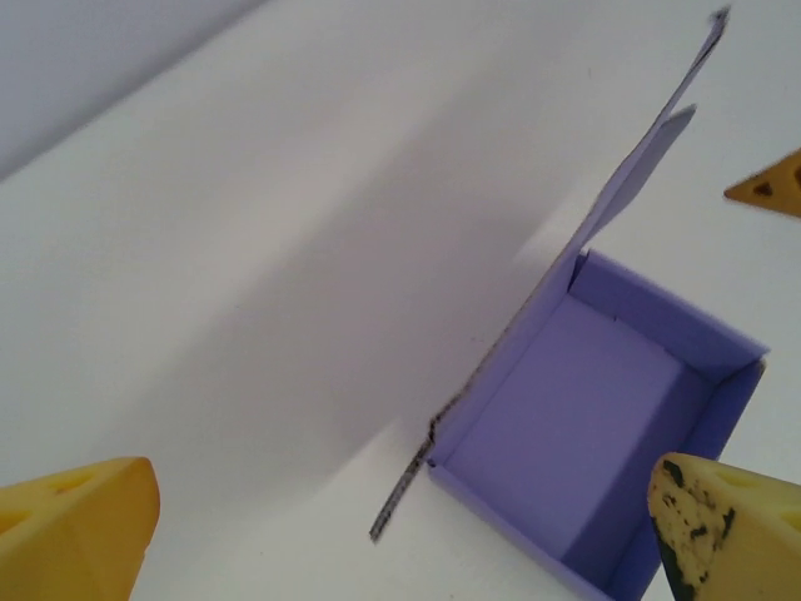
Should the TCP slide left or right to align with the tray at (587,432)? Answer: It's right for the tray at (587,432).
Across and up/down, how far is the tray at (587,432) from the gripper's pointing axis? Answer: Shift 10.3 centimetres to the right and 11.4 centimetres down.
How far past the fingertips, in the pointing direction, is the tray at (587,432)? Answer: About 14.6 centimetres along the axis.
